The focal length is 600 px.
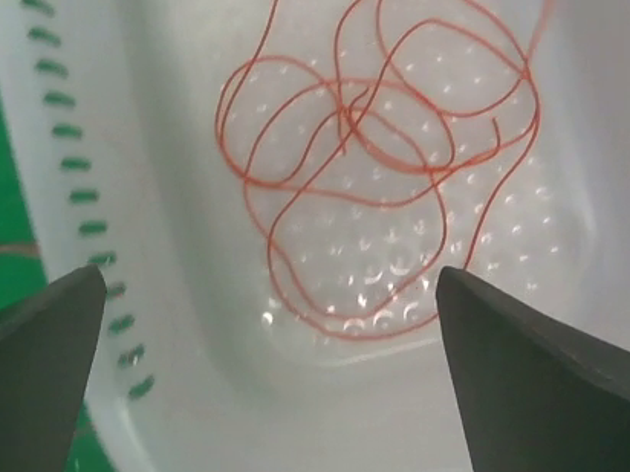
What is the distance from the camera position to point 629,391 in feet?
0.26

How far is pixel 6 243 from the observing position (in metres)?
0.34

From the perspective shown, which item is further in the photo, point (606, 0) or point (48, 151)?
point (606, 0)

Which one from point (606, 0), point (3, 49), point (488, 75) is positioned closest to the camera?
point (3, 49)

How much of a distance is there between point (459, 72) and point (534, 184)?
0.252 feet

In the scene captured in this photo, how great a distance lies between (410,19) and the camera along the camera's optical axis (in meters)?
0.35

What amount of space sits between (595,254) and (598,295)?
0.02m

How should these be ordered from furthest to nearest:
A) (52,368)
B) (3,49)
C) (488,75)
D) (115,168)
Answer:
(488,75)
(115,168)
(3,49)
(52,368)

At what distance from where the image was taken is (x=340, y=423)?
12.72 inches

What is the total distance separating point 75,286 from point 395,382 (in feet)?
0.80

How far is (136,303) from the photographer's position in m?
0.22

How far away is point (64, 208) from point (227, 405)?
14.3 cm

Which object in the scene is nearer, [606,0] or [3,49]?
[3,49]

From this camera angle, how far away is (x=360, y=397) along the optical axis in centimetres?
33.8

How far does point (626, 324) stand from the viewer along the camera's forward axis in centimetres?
33.3

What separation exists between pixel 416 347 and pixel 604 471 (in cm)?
26.7

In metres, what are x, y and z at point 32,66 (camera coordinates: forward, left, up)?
(0.198, 0.098, 0.059)

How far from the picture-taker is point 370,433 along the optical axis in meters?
0.31

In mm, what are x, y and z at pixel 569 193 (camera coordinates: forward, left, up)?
(346, -143, 24)

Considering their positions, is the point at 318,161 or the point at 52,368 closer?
the point at 52,368

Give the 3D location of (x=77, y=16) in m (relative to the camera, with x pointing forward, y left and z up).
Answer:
(0.233, 0.096, 0.089)

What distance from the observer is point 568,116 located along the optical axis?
1.119 feet

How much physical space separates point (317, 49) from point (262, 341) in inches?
6.74
